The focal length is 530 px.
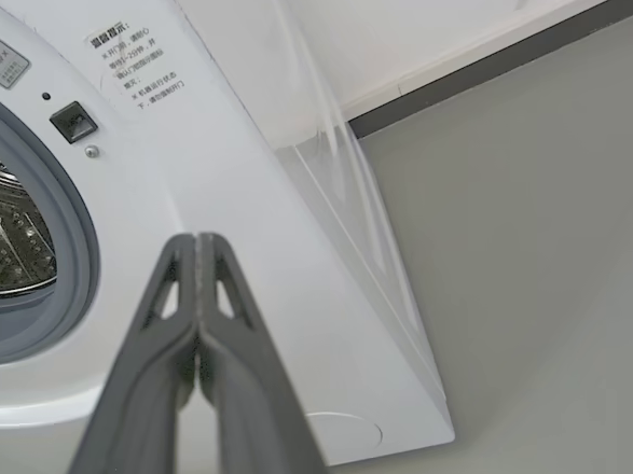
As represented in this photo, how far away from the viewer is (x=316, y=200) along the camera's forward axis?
0.368 metres

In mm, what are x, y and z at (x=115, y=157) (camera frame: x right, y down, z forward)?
(-126, -51, 317)

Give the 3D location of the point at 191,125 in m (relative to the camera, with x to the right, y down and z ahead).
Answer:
(-0.069, -0.063, 0.288)

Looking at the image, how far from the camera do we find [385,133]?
3.258 ft

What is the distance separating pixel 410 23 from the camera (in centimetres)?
87.8

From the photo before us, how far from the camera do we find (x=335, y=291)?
394mm

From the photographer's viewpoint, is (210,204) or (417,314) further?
(417,314)

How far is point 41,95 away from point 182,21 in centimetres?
10.4

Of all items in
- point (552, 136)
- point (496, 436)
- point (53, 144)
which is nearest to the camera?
point (53, 144)

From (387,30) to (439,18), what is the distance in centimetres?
7.8

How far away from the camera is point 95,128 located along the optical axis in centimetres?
30.1

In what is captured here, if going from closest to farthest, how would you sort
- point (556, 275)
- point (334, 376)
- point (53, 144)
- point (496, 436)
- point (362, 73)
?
1. point (53, 144)
2. point (334, 376)
3. point (496, 436)
4. point (556, 275)
5. point (362, 73)

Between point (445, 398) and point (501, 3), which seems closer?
point (445, 398)

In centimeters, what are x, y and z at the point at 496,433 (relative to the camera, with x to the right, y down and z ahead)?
(17.3, 19.4, 57.7)

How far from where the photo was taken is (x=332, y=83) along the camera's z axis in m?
0.935

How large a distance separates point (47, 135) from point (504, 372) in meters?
0.519

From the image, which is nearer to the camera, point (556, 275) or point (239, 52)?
point (239, 52)

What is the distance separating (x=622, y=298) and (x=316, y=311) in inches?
14.79

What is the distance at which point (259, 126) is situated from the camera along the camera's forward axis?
0.305 m

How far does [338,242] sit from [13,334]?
0.305 metres

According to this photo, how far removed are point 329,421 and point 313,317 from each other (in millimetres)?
156

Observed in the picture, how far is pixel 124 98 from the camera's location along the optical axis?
271 millimetres

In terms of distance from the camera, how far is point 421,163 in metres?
0.896
